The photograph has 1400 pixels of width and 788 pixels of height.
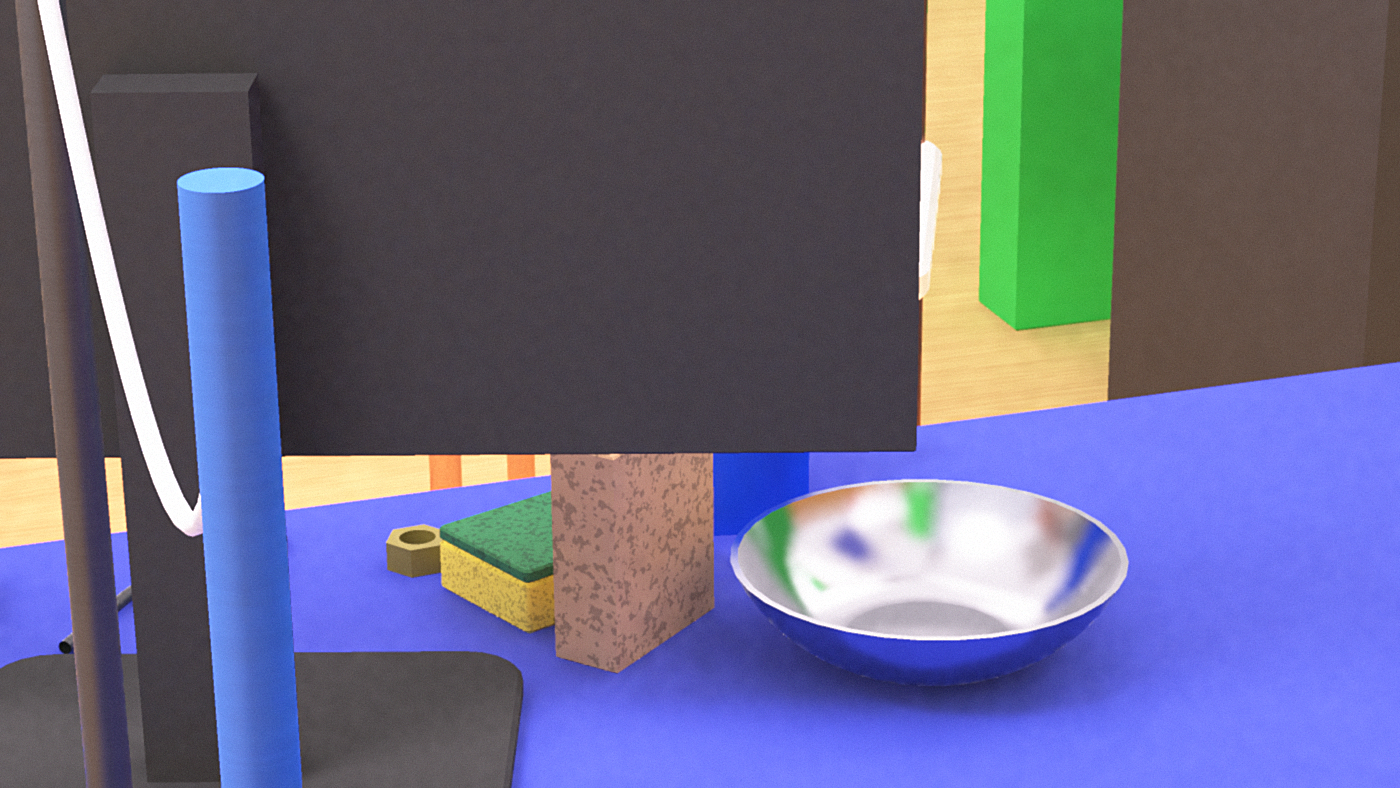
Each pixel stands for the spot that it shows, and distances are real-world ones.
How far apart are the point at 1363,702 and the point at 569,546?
32.9cm

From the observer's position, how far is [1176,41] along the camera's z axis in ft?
10.217

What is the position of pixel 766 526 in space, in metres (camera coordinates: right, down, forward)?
(0.029, 0.057, 1.317)

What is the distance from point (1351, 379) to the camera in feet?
5.204

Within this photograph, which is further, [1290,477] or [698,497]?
[1290,477]

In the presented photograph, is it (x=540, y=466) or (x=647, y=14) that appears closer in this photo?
(x=647, y=14)

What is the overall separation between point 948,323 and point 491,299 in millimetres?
2678

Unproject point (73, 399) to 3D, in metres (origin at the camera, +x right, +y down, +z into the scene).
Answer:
(-0.187, 0.002, 0.914)

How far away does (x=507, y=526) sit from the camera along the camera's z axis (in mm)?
1341

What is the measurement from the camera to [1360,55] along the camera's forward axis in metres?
2.768

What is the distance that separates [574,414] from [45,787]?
0.247 m

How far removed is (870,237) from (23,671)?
1.328ft

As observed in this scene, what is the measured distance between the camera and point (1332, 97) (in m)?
2.825

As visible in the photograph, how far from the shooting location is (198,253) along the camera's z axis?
722 mm

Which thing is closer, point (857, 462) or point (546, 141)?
point (546, 141)

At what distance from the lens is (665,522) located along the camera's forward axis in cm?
128.1

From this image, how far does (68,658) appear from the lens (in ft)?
4.158
